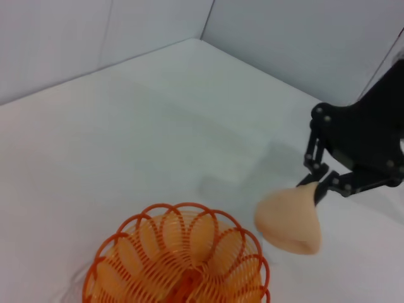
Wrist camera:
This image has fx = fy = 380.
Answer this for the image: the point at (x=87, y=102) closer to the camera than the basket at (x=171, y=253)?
No.
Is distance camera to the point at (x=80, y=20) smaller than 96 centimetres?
Yes.
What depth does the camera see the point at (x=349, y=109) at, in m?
0.327 metres.
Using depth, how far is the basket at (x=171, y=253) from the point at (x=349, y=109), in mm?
199 millimetres.
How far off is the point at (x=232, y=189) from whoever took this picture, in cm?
48.8 centimetres.
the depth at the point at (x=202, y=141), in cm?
55.4 centimetres.
